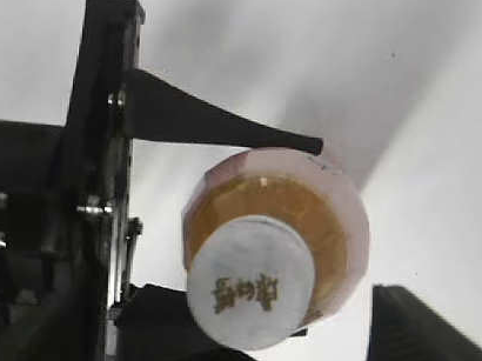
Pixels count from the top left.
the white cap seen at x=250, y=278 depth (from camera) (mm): 128
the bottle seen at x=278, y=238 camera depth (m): 0.131
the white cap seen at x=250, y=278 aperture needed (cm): 2.8
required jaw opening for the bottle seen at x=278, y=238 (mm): 57
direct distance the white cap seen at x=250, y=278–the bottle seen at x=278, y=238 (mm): 11
